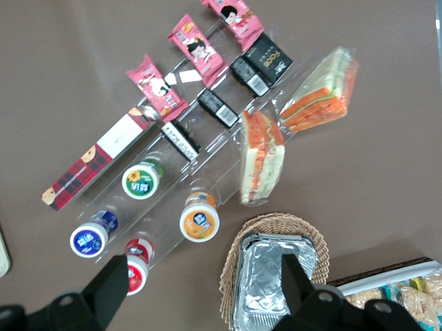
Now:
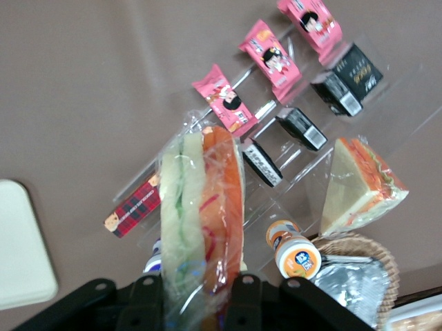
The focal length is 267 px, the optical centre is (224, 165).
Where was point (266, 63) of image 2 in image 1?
[191, 52]
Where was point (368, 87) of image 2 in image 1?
[278, 71]
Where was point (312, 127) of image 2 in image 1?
[224, 107]
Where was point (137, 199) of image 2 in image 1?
[72, 174]
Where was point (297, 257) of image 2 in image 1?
[195, 218]
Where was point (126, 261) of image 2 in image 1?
hidden
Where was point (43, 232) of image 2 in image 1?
out of view
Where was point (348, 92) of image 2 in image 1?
[255, 74]
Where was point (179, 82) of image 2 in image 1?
[121, 72]
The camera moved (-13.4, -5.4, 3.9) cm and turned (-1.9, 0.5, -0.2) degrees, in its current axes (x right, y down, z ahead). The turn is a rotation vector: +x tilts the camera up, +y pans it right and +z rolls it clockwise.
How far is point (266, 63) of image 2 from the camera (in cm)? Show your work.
In image 1: (191, 52)
Lens distortion: small
Corrected for the turn = (191, 52) rotated by (1.9, -0.5, 0.2) degrees = (189, 41)
Shift in x = 189 - 266 = -77 px
Pixels from centre = 189 - 224 = -35 px
Depth = (focal length × move right - pixels from centre × move ahead) / shift = (267 × (-13.4) - (-35) × 3.9) / (-77) = (-3577.8 - (-136.5)) / (-77) = -3441.3 / (-77) = 44.7 cm
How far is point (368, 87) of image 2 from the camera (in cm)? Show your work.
In image 1: (278, 71)
Lens distortion: small
Corrected for the turn = (278, 71) rotated by (1.9, -0.5, 0.2) degrees = (277, 61)
Shift in x = 277 - 368 = -91 px
Pixels from centre = 277 - 224 = 53 px
Depth = (focal length × move right - pixels from centre × move ahead) / shift = (267 × (-13.4) - 53 × 3.9) / (-91) = (-3577.8 - 206.7) / (-91) = -3784.5 / (-91) = 41.6 cm
